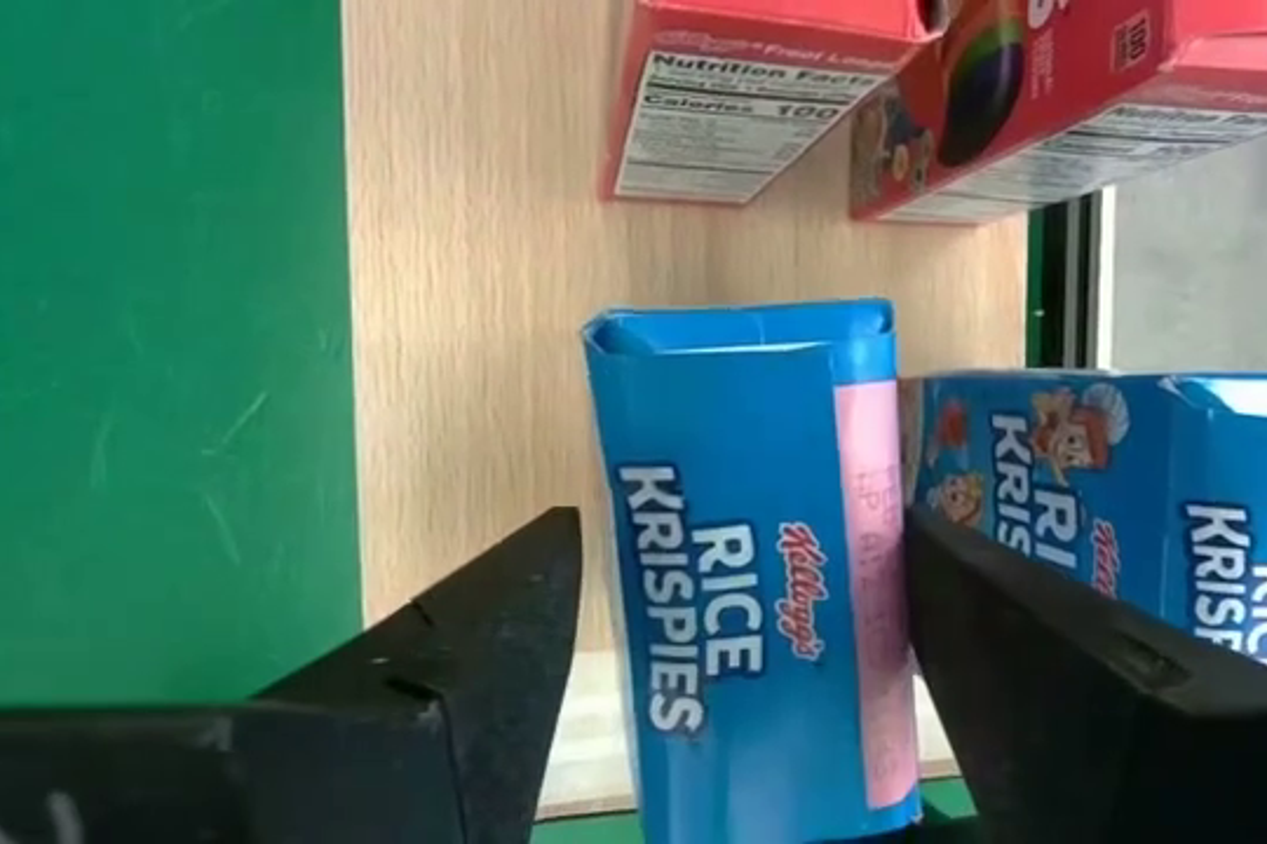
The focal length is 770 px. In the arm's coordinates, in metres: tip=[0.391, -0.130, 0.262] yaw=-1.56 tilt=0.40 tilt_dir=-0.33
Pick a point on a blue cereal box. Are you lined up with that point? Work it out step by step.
Blue cereal box: at (744, 395)
Spot straight below the gripper: (760, 547)
Error right in the picture ≈ -0.007 m
Error up in the picture ≈ 0.021 m
Picture right, in the arm's axes = (cos(yaw), sin(yaw)) = (cos(-1.56), sin(-1.56)) = (0.011, -1.000)
Picture up, in the arm's axes = (-sin(yaw), cos(yaw)) = (1.000, 0.011)
Move = error right × picture right + error up × picture up = -0.007 × (0.011, -1.000) + 0.021 × (1.000, 0.011) = (0.021, 0.007) m
New position = tip + move = (0.391, -0.130) + (0.021, 0.007) = (0.412, -0.123) m
Distance to move = √(0.021² + 0.007²) = 0.022 m
Lined up (within 0.02 m)? 0.022 ≥ 0.02, so no
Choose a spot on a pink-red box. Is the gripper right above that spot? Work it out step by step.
Pink-red box: at (1068, 94)
Spot straight below the gripper: (760, 547)
Error right in the picture ≈ 0.055 m
Error up in the picture ≈ 0.072 m
Picture right, in the arm's axes = (cos(yaw), sin(yaw)) = (cos(-1.56), sin(-1.56)) = (0.011, -1.000)
Picture up, in the arm's axes = (-sin(yaw), cos(yaw)) = (1.000, 0.011)
Move = error right × picture right + error up × picture up = 0.055 × (0.011, -1.000) + 0.072 × (1.000, 0.011) = (0.073, -0.054) m
New position = tip + move = (0.391, -0.130) + (0.073, -0.054) = (0.464, -0.184) m
Distance to move = √(0.073² + (-0.054)²) = 0.091 m
Lined up (within 0.02 m)? 0.091 ≥ 0.02, so no
